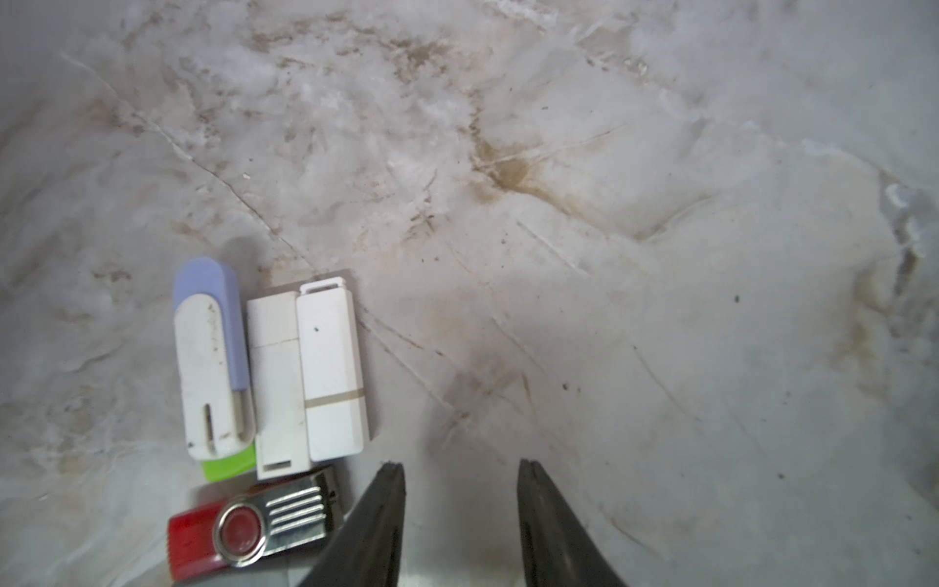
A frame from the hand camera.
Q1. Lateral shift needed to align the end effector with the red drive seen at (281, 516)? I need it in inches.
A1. left by 2.2 in

